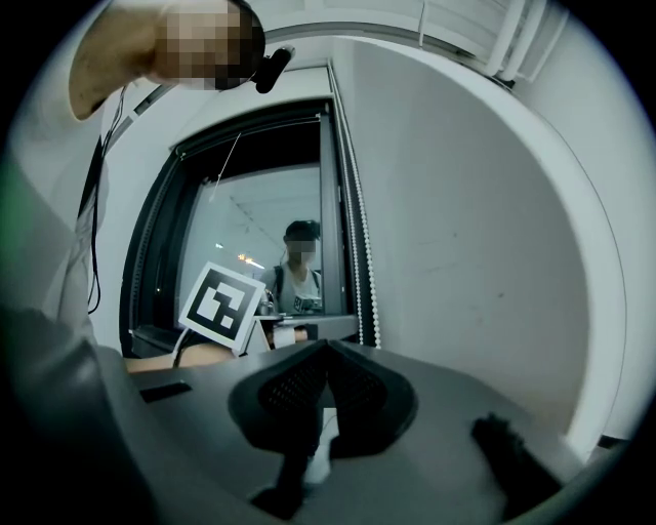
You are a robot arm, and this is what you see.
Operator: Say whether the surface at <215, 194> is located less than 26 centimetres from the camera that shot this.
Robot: no
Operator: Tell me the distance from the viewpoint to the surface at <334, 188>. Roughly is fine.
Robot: Around 33 centimetres.
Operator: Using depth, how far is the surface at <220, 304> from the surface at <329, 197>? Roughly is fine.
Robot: That's roughly 29 centimetres.
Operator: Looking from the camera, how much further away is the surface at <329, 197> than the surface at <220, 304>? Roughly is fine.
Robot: About 21 centimetres.
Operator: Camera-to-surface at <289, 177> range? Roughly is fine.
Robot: 56 centimetres.
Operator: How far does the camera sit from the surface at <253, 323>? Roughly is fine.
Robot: Roughly 12 centimetres.
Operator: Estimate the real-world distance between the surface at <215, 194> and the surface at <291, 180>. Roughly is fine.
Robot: 38 centimetres
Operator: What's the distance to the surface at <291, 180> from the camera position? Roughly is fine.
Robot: It's roughly 55 centimetres from the lens.
